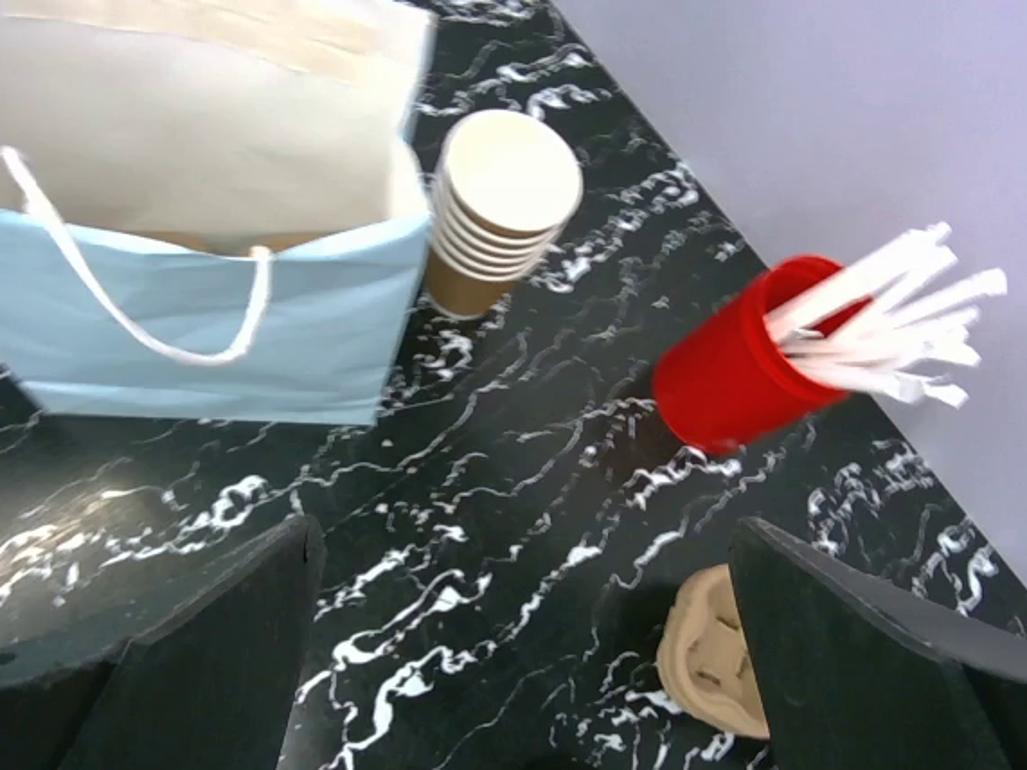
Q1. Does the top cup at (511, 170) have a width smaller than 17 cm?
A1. Yes.

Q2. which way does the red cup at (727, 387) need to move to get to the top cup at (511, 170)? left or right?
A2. Left.

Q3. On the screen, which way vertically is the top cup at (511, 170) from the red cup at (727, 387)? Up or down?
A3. Up.

